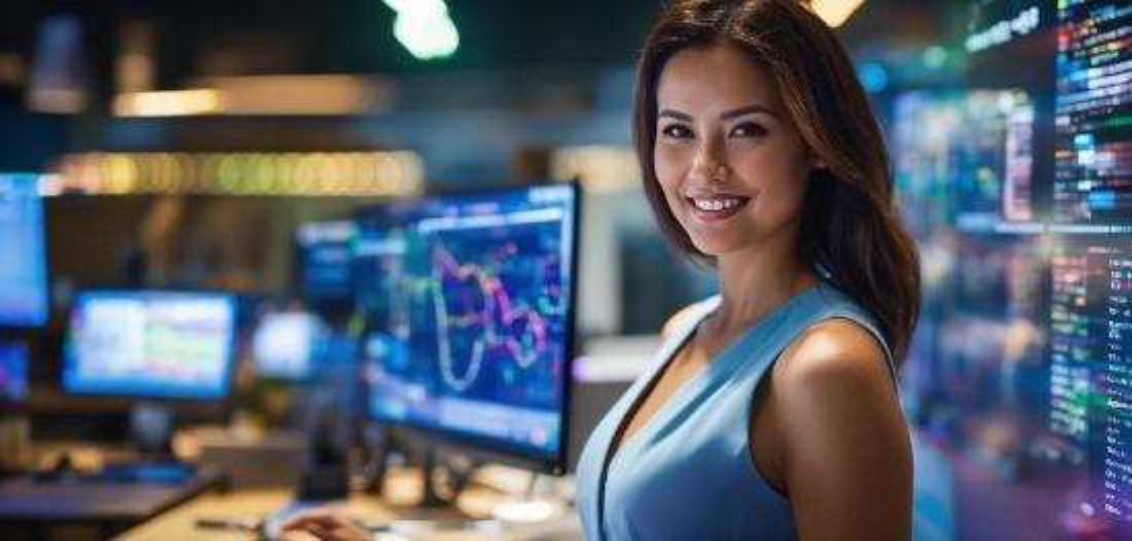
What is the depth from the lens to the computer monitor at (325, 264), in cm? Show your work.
Edge pixels: (325, 220), (325, 300)
Real size across the line of sight ~ 23.2 cm
Size in pixels = 300 - 220 = 80 px
Focal length ~ 1090 px
Depth = focal length * real size / size in pixels = 1090 * 23.2 / 80 = 316.1 cm
